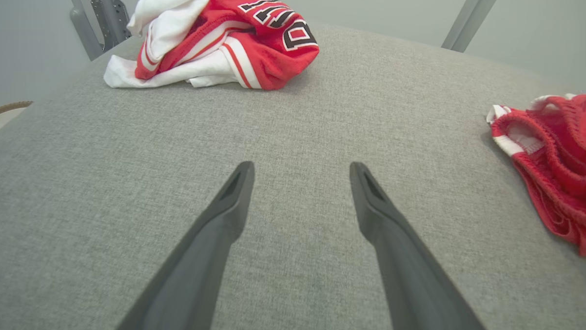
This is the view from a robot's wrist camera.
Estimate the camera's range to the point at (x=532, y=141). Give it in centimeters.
18.8 cm
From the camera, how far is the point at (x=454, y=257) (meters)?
0.150 m
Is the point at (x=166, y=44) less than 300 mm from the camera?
yes
